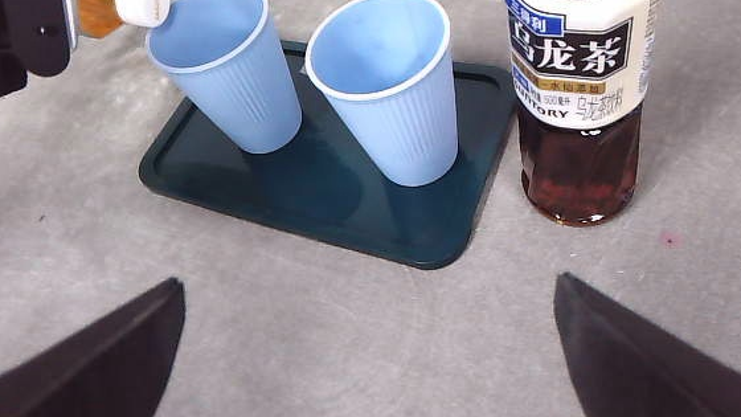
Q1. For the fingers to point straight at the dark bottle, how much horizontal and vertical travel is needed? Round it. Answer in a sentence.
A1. Correction is 9 cm to the right and 2 cm up.

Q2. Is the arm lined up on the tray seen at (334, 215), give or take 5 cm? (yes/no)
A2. No

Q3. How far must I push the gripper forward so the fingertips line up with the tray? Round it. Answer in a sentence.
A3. That'd be 25 cm.

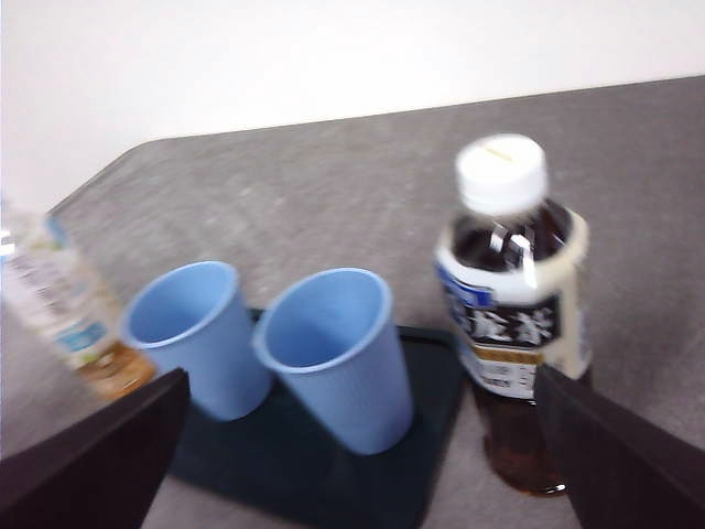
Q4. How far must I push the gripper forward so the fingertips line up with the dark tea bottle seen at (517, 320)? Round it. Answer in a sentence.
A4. That'd be 7 cm.

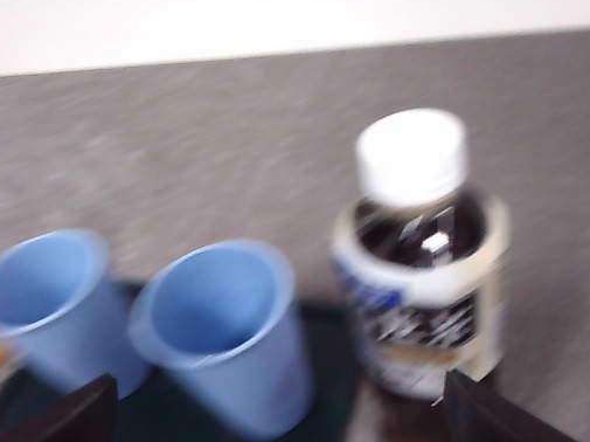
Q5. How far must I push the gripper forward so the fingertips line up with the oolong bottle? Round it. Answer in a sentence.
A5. That'd be 6 cm.

